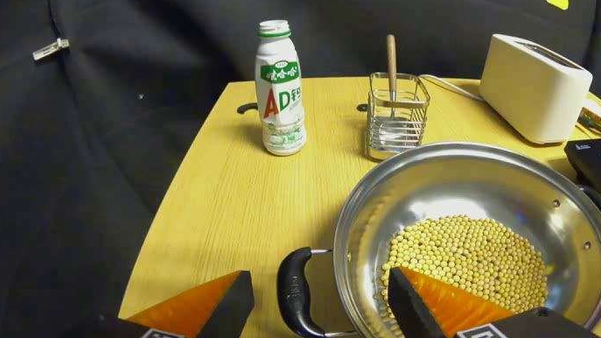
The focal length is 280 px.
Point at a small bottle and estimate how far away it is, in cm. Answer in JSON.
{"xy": [276, 55], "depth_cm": 31.4}
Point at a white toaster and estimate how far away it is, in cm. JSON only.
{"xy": [536, 83], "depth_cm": 35.3}
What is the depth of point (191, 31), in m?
0.56
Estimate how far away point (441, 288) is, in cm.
11.2
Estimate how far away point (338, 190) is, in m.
0.34
